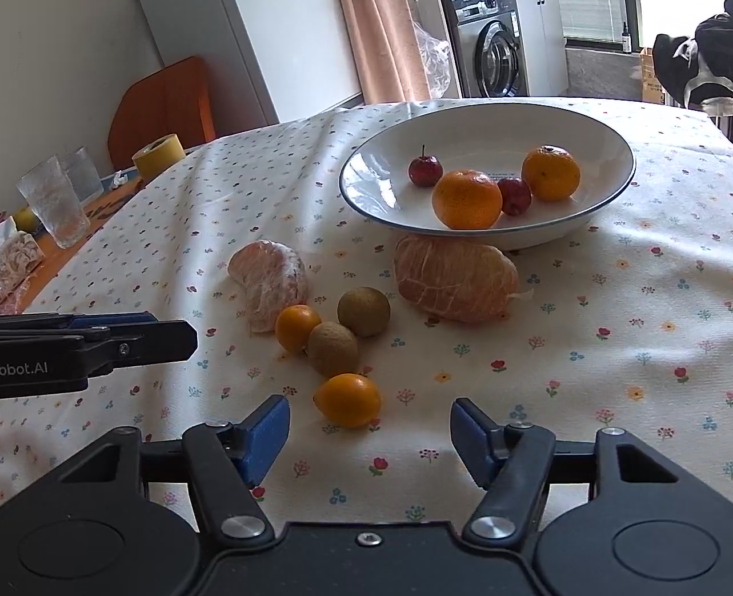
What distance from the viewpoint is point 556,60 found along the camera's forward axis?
2.108 metres

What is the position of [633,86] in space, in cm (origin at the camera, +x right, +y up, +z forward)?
(165.5, 132.0, 202.9)

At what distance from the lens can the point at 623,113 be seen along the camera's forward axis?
37.6 centimetres

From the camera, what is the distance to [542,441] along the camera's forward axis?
84 mm

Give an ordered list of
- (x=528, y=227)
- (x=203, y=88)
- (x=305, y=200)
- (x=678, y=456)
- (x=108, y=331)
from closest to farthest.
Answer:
(x=678, y=456)
(x=108, y=331)
(x=528, y=227)
(x=305, y=200)
(x=203, y=88)

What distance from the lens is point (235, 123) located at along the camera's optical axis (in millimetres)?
1139

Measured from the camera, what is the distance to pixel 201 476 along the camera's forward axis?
0.069m

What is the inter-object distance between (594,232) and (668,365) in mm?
109

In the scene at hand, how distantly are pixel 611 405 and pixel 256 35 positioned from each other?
1113 millimetres

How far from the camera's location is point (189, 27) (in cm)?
99.6

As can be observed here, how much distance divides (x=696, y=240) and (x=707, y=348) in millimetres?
91

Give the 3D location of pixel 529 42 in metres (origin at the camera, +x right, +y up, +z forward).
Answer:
(0.864, 1.358, 1.849)

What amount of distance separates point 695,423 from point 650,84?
94.94 inches

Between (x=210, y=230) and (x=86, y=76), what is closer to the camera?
(x=210, y=230)

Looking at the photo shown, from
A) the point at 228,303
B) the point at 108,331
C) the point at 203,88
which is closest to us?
the point at 108,331

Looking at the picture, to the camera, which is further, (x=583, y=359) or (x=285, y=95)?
(x=285, y=95)

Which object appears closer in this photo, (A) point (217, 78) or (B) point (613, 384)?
(B) point (613, 384)

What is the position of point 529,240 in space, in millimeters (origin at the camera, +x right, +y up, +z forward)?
(86, 31, 213)

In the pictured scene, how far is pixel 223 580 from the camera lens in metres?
0.045

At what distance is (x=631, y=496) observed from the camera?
5.6 cm

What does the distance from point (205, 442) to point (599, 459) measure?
0.082 m

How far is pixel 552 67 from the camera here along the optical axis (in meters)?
2.103

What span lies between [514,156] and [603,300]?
0.167 meters
